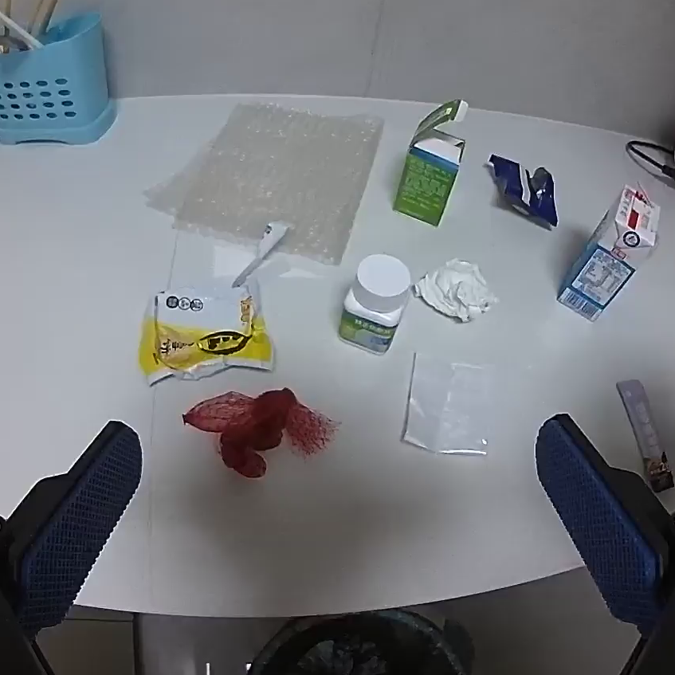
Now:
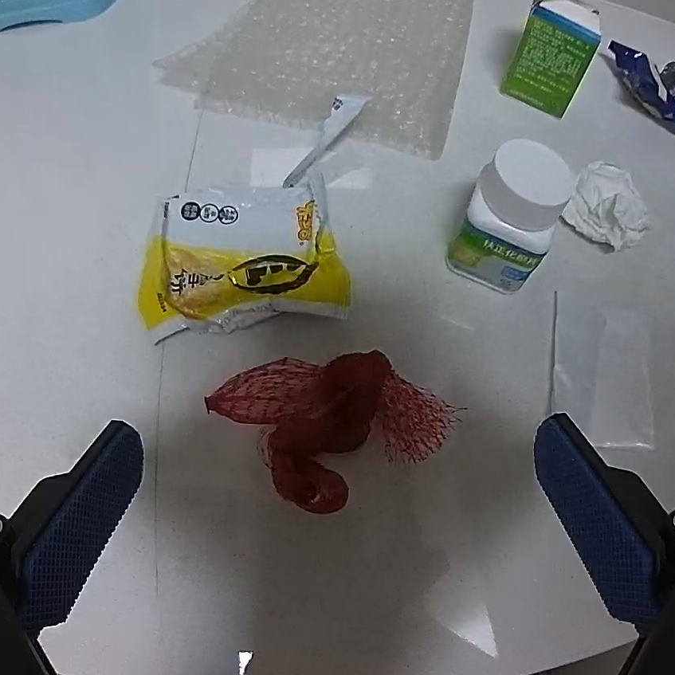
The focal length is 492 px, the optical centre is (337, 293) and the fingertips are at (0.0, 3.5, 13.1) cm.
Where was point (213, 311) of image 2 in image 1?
[187, 365]
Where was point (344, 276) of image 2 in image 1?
[269, 344]
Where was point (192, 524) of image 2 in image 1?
[174, 495]
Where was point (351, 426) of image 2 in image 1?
[270, 433]
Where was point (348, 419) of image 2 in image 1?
[269, 429]
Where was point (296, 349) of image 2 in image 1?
[238, 387]
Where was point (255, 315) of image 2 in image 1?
[214, 368]
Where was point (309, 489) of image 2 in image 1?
[244, 464]
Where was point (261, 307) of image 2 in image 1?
[217, 363]
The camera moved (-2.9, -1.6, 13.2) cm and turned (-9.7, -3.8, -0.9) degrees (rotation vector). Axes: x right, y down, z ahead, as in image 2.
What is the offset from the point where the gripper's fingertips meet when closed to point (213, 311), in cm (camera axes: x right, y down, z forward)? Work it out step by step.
Match in image 1: (187, 365)
Lens distortion: too large to triangulate
Depth by eye ~ 20.8 cm
Right of the camera ~ -5.4 cm
Down from the camera ~ 0.8 cm
From the fingertips = (right, down, depth) - fingertips = (-5.4, 0.8, 20.8) - (0.0, 3.5, 13.1) = (-5.4, -2.7, 7.7) cm
Between the fingers? no
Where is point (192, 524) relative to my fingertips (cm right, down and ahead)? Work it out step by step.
Match in image 1: (174, 495)
Lens distortion: significant, but it mostly cancels in the depth
With the camera's turn undone = (174, 495) rotated by (9.7, 3.8, 0.9) degrees = (215, 398)
Disparity in y = 398 - 524 = -126 px
Pixels from centre = 398 - 293 = 105 px
Depth = (focal length * move down - pixels from centre * move ahead) / disparity = (492 * (-1.6) - 105 * 13.2) / (-126) = (-787.2 - 1386) / (-126) = -2173.2 / (-126) = 17.2 cm
Right of the camera ~ -5.8 cm
Down from the camera ~ 9.1 cm
From the fingertips = (right, down, depth) - fingertips = (-5.8, 9.1, 17.2) - (0.0, 3.5, 13.1) = (-5.8, 5.6, 4.1) cm
Between the fingers? no
